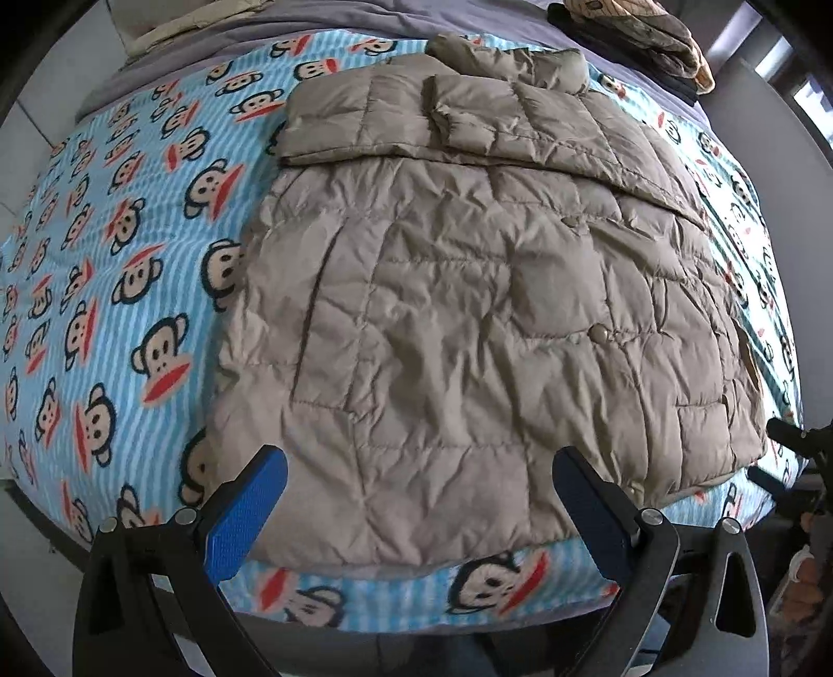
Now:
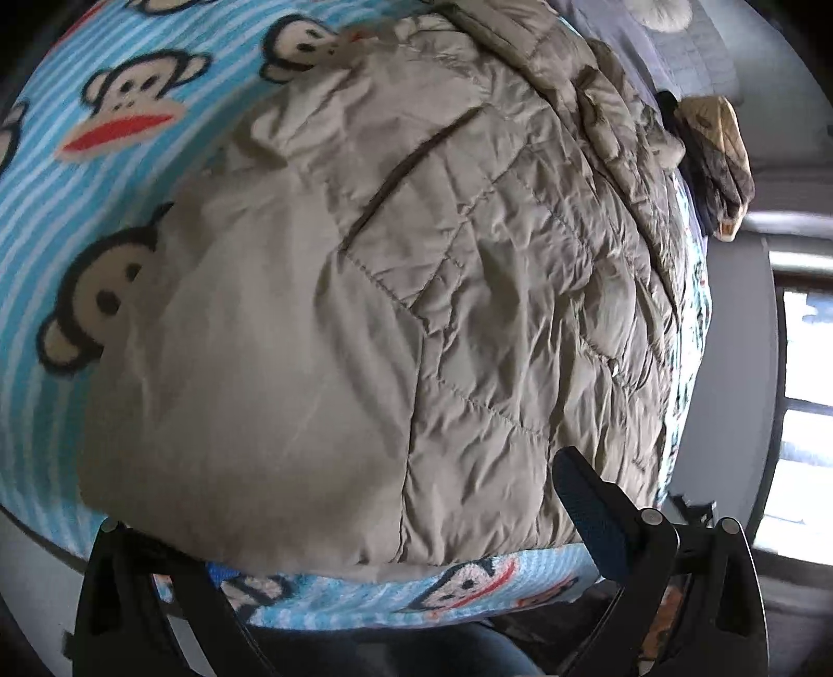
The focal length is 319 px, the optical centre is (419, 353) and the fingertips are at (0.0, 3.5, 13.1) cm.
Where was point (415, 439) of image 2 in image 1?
[364, 487]
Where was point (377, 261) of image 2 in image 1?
[311, 393]
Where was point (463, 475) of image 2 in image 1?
[416, 499]
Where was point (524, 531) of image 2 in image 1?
[502, 531]
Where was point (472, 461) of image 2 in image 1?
[420, 488]
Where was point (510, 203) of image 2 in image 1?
[393, 285]
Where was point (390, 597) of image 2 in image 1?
[422, 598]
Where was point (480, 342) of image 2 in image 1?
[401, 405]
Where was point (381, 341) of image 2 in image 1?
[324, 439]
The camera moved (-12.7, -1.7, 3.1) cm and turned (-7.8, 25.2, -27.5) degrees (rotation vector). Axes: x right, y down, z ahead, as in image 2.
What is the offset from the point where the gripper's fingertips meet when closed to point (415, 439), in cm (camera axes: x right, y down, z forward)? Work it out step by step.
Match in image 1: (364, 487)
Lens distortion: small
Without the rotation = (364, 487) rotated by (7.8, -25.2, 27.5) degrees = (146, 380)
Shift in x = 146 - 415 = -269 px
Pixels from centre = 146 - 419 = -273 px
Depth = (focal length * move right - pixels from centre * move ahead) / shift = (319 * (-12.7) - (-273) * 3.1) / (-269) = (-4051.3 - (-846.3)) / (-269) = -3205 / (-269) = 11.9 cm
Right of the camera = (x - centre x) * depth / focal length = (415 - 419) * 11.9 / 319 = -0.1 cm
Down from the camera = (y - centre y) * depth / focal length = (439 - 353) * 11.9 / 319 = 3.2 cm
From the fingertips = (right, down, depth) - fingertips = (-0.1, 3.2, 11.9) - (0.0, 3.5, 13.1) = (-0.1, -0.3, -1.2) cm
If I closed now, would that point be between the fingertips? yes
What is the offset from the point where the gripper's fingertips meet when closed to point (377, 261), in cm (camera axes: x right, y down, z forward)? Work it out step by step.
Match in image 1: (311, 393)
Lens distortion: small
Without the rotation = (311, 393) rotated by (7.8, -25.2, 27.5) degrees = (120, 243)
Shift in x = 120 - 377 = -257 px
Pixels from centre = 120 - 419 = -299 px
Depth = (focal length * move right - pixels from centre * move ahead) / shift = (319 * (-12.7) - (-299) * 3.1) / (-257) = (-4051.3 - (-926.9)) / (-257) = -3124.4 / (-257) = 12.2 cm
Right of the camera ~ -1.7 cm
Down from the camera ~ -3.6 cm
From the fingertips = (right, down, depth) - fingertips = (-1.7, -3.6, 12.2) - (0.0, 3.5, 13.1) = (-1.7, -7.1, -0.9) cm
If I closed now, would that point be between the fingertips? no
